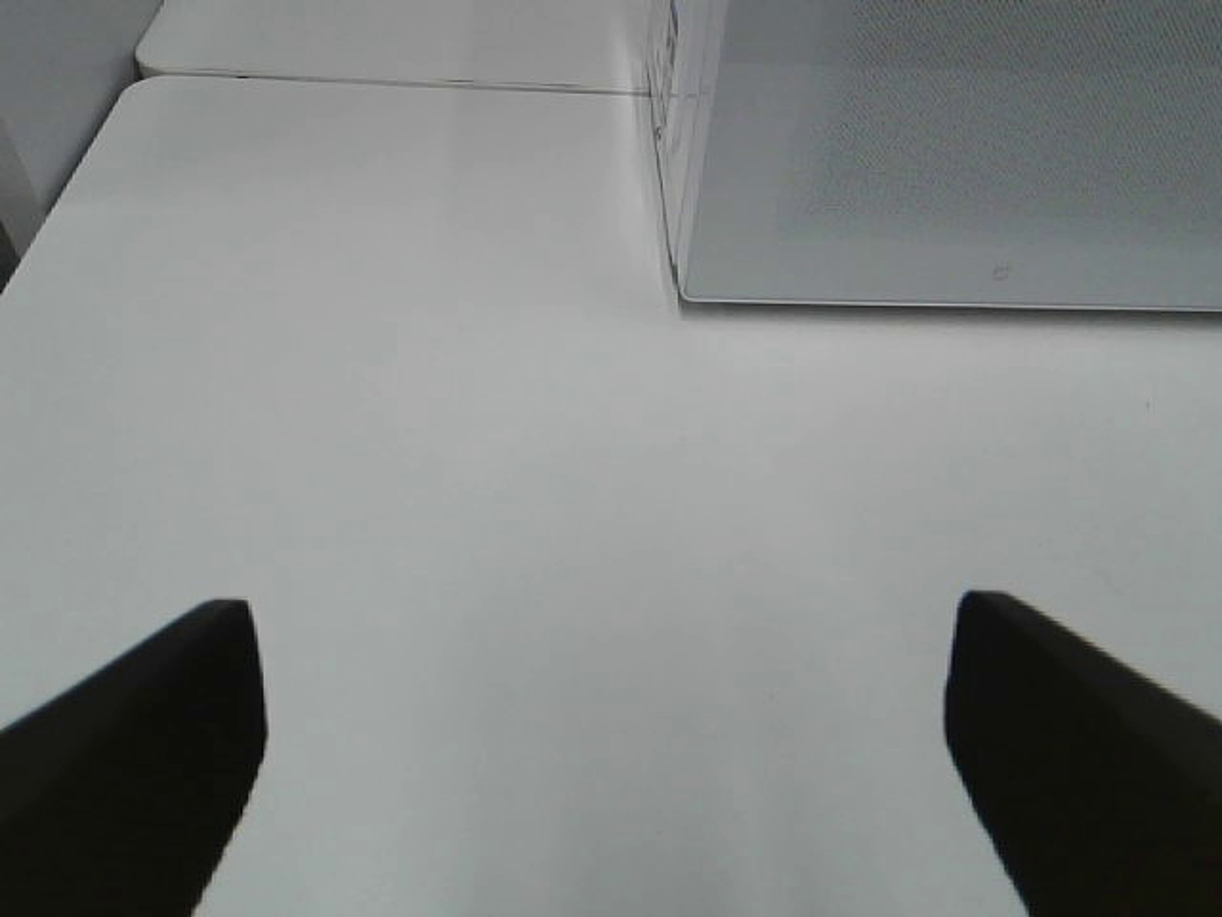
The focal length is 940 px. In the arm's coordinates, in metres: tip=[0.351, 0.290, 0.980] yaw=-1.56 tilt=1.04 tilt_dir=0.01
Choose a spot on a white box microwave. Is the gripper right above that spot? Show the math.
White box microwave: pixel (863, 151)
Spot straight below the gripper: below the picture
Offset right in the picture ≈ 0.129 m
Offset up in the picture ≈ 0.331 m
Picture right, in the arm's axes = (cos(yaw), sin(yaw)) = (cos(-1.56), sin(-1.56)) = (0.011, -1.000)
Picture up, in the arm's axes = (-sin(yaw), cos(yaw)) = (1.000, 0.011)
Move = offset right × picture right + offset up × picture up = 0.129 × (0.011, -1.000) + 0.331 × (1.000, 0.011) = (0.332, -0.125) m
Target = tip + move = (0.351, 0.290) + (0.332, -0.125) = (0.683, 0.165) m
Distance to move = √(0.332² + (-0.125)²) = 0.355 m
Lined up (within 0.02 m)? 0.355 ≥ 0.02, so no
